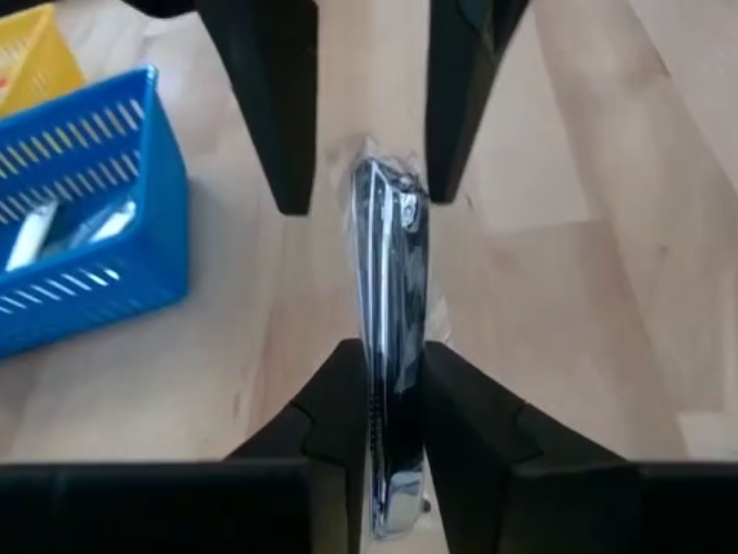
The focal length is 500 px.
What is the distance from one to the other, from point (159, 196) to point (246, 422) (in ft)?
0.320

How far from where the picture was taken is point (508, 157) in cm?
22.8

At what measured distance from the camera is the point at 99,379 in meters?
0.210

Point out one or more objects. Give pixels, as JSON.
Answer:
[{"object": "clear wrapper", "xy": [391, 277]}]

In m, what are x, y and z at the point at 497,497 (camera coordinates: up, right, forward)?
(-0.027, 0.016, 0.061)

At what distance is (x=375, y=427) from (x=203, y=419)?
0.111 metres

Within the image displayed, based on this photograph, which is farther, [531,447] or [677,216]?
[677,216]

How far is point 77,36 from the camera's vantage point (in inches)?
16.11

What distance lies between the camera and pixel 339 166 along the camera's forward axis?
24.9 centimetres

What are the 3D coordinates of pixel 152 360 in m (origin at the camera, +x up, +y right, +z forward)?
(-0.036, -0.093, 0.209)

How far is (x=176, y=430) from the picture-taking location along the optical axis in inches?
7.41

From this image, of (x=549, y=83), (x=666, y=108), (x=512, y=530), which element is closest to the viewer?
(x=512, y=530)

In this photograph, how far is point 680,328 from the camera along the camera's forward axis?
169 millimetres

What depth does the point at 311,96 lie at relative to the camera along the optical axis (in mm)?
142

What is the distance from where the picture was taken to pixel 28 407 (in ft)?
0.688

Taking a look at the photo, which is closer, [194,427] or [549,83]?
[194,427]

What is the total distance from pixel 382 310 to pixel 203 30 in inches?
13.58

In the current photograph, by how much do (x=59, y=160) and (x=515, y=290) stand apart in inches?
9.37
